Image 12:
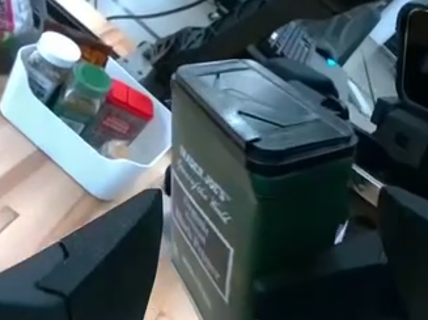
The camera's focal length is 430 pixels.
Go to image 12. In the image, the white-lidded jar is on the left.
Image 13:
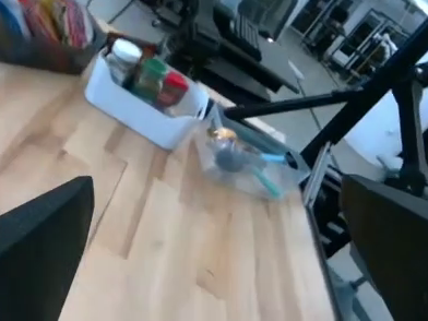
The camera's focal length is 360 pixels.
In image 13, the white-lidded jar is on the left.
